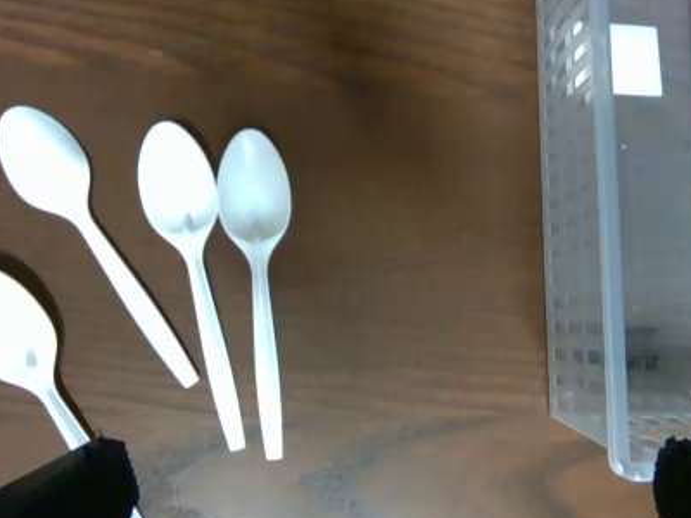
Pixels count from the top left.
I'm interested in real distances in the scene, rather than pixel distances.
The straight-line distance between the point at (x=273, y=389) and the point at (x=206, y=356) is 1.5 in.
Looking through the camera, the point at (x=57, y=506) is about 3.1 in away.
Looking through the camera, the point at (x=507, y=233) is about 12.4 in away.
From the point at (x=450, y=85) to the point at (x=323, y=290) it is 5.5 in.
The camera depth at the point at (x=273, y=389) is 11.6 in.
